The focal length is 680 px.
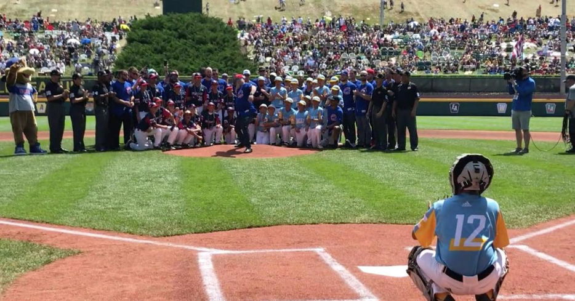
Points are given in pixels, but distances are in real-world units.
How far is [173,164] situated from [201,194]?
3481 mm

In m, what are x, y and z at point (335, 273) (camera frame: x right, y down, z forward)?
(0.50, 1.28, 7.04)

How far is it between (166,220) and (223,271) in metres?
2.78

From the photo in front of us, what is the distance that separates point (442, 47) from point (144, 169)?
42891 millimetres

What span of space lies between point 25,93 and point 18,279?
10252 mm

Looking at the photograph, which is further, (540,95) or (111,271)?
(540,95)

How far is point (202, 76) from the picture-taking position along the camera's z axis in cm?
1941

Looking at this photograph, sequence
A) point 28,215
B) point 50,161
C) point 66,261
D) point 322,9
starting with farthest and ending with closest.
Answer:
point 322,9
point 50,161
point 28,215
point 66,261

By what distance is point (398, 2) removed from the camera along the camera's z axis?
7906cm

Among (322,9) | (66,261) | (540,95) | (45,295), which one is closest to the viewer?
(45,295)

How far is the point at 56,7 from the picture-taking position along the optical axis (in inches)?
2803

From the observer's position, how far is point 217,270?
7176 millimetres

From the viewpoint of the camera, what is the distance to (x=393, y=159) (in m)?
15.3

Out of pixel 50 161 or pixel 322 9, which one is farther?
pixel 322 9

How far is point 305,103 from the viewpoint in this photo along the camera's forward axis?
58.7 ft

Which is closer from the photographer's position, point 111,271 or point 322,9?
point 111,271

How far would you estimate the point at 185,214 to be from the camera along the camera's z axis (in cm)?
1001

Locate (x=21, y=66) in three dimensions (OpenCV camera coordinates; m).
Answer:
(-6.40, -2.03, 16.25)

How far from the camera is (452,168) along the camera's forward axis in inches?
192

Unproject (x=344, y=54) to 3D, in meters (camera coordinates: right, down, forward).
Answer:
(4.11, -6.93, 48.75)

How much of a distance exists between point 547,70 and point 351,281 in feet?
136

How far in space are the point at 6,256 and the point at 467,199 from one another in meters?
5.52

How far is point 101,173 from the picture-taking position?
1345 centimetres
